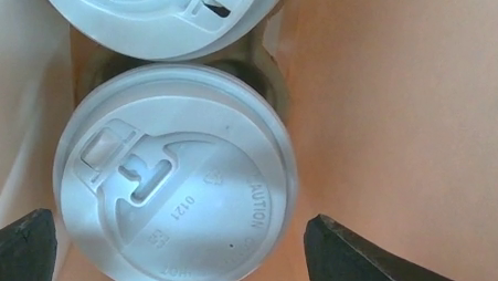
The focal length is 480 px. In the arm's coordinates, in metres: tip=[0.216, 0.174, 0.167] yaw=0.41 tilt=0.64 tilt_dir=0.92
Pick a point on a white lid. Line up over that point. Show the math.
White lid: pixel (176, 178)
Where the gripper would land: (158, 200)
Gap right in the picture: about 0.006 m
Gap up in the picture: about 0.008 m
Picture right, in the arm's axes = (cos(yaw), sin(yaw)) = (cos(0.41), sin(0.41)) = (0.917, 0.399)
Picture up, in the arm's axes = (-sin(yaw), cos(yaw)) = (-0.399, 0.917)
Move = gap right * picture right + gap up * picture up = 0.006 * (0.917, 0.399) + 0.008 * (-0.399, 0.917) = (0.002, 0.010) m
New position = tip + move = (0.216, 0.174) + (0.002, 0.010) = (0.218, 0.184) m
Distance to move = sqrt(0.002^2 + 0.010^2) = 0.010 m
Lined up already (within 0.02 m)? 0.010 < 0.02, so yes
